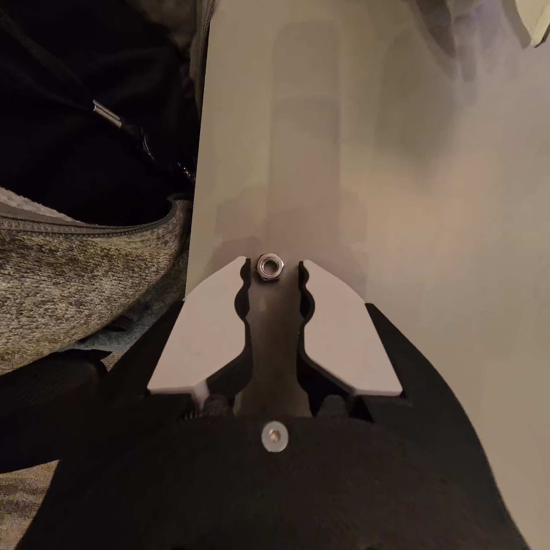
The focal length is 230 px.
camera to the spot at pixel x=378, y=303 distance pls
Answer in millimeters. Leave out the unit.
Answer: 145
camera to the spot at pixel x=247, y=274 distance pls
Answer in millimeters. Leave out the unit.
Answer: 111
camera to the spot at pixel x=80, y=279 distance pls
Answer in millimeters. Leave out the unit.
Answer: 131
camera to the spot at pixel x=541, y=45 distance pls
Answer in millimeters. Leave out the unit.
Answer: 164
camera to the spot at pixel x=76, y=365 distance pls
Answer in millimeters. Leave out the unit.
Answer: 182
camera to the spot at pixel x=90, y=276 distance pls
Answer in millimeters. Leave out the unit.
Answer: 135
